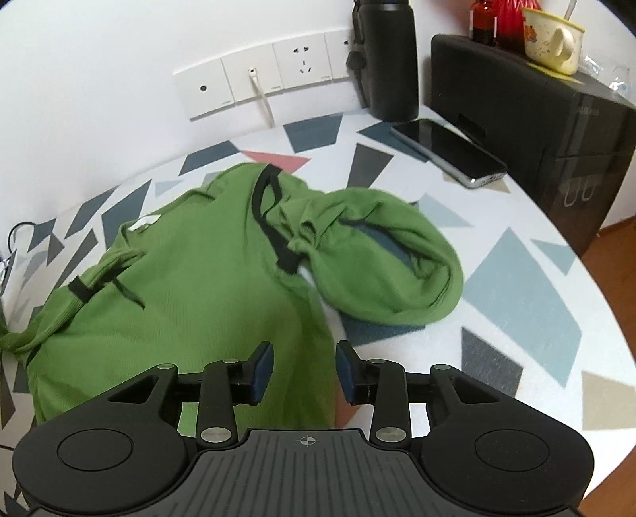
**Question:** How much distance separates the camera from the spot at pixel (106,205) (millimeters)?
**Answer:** 461 millimeters

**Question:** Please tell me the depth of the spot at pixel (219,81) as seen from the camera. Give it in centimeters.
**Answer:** 41.1 centimeters

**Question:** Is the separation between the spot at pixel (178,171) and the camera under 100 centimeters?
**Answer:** Yep

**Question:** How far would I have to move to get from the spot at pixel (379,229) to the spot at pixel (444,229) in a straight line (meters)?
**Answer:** 0.067 meters

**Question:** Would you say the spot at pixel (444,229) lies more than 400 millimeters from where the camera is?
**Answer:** Nope

